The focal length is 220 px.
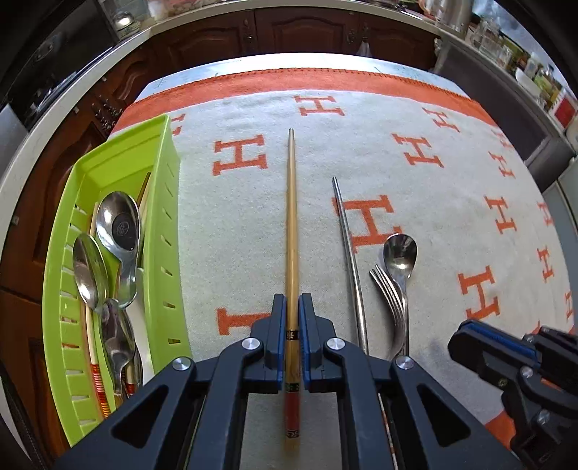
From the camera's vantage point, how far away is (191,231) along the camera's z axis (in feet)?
0.494

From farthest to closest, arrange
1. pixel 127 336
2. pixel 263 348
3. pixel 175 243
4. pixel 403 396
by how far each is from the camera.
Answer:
pixel 175 243 > pixel 127 336 > pixel 263 348 > pixel 403 396

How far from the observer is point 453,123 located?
0.212m

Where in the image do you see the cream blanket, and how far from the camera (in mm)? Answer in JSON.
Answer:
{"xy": [452, 217], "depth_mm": 153}

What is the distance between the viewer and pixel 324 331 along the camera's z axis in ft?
0.299

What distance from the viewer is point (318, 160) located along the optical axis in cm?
17.3

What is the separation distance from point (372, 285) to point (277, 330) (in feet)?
0.247

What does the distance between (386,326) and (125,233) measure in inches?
7.54

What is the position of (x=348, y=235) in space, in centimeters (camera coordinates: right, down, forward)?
(4.0, -0.6, 14.5)

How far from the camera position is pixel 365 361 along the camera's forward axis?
68 millimetres

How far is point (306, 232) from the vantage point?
14.9 cm

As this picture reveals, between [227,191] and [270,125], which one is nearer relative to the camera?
[227,191]

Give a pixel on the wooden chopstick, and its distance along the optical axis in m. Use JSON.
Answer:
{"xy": [291, 224], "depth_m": 0.147}

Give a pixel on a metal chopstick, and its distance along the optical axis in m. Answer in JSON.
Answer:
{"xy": [349, 260], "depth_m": 0.140}

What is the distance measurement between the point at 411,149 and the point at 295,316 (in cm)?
19.1

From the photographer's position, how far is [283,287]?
13.5 cm

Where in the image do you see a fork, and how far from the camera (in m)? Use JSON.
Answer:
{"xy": [392, 300], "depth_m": 0.127}

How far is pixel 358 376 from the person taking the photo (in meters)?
0.062

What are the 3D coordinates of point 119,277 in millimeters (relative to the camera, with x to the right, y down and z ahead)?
(-122, 23, 126)

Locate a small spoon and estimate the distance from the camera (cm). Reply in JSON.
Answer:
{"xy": [400, 253], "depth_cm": 13.3}

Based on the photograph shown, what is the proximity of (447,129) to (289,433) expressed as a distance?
0.349 meters

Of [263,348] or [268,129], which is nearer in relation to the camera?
[263,348]

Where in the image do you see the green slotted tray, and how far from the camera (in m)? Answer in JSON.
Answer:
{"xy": [170, 231], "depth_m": 0.135}
